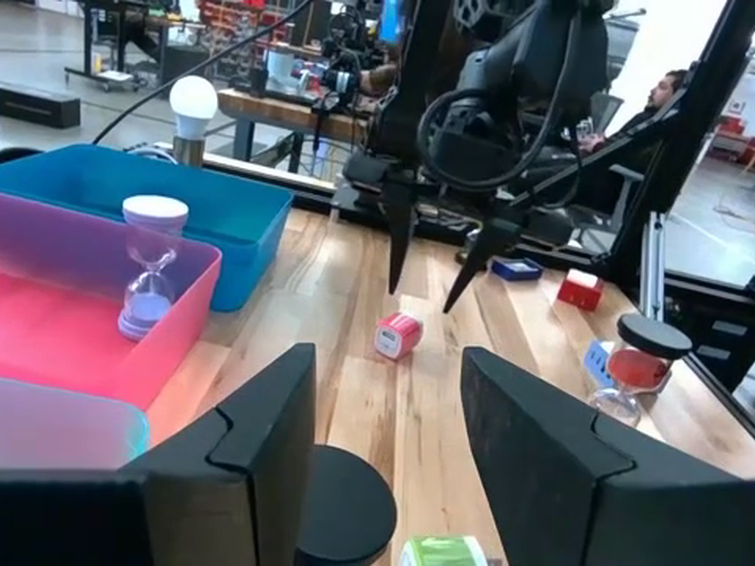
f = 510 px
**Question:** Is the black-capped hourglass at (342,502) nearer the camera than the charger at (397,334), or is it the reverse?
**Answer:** black-capped hourglass

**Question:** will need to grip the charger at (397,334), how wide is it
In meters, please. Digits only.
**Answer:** 0.036

